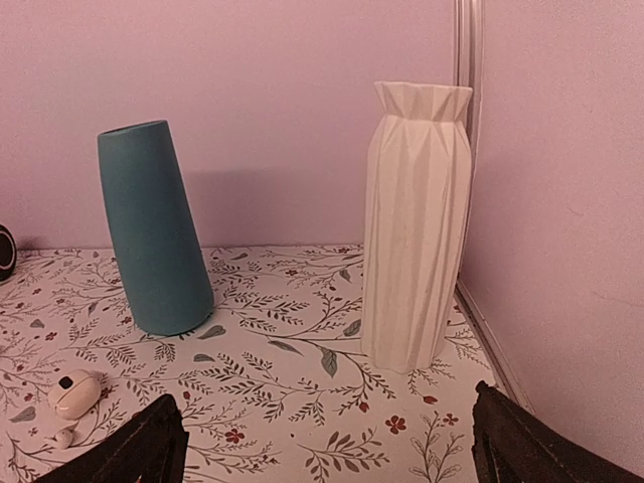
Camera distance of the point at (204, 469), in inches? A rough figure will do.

8

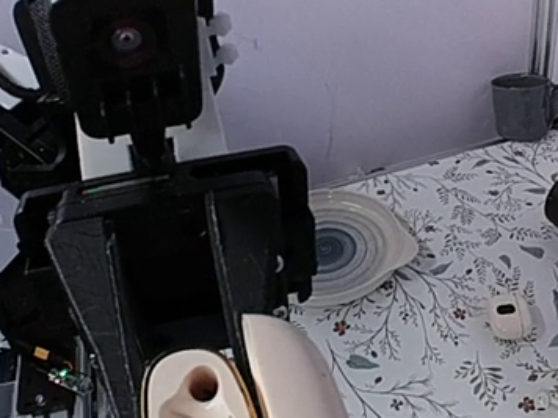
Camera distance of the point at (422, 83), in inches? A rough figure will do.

30

